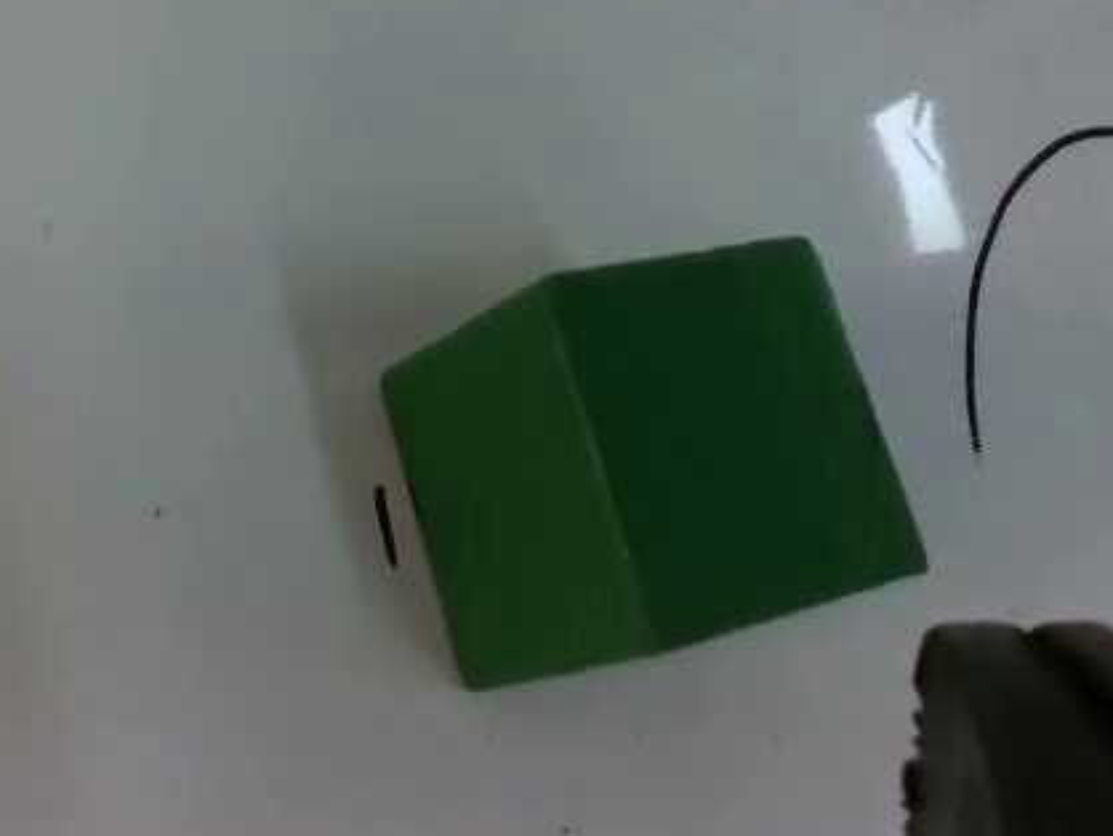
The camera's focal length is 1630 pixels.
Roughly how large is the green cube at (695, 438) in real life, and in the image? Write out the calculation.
Actual size: about 6.9 cm
Edges: (416, 518), (867, 389)
Size in pixels = sqrt((867 - 416)^2 + (518 - 389)^2) = 469 px
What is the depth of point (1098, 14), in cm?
37.5
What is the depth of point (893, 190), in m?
0.33
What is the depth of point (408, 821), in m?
0.24
